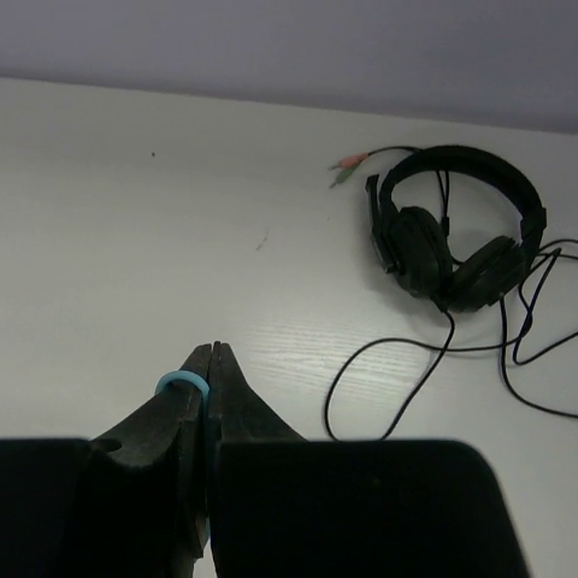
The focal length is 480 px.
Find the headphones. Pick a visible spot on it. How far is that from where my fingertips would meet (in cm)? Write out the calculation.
Where the fingertips would meet: at (213, 354), depth ≈ 14.9 cm
Headphones: at (408, 237), depth ≈ 44.5 cm
Ahead = object depth − fingertip depth = 44.5 − 14.9 = 29.6 cm
Right of the fingertips ≈ 17.3 cm
Down from the fingertips ≈ -7.0 cm
Distance = √(ahead² + right² + down²) = √(29.6² + 17.3² + (-7.0)²) = 35.0 cm
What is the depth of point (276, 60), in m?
0.532
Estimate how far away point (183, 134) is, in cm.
57.3
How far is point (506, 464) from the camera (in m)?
0.437
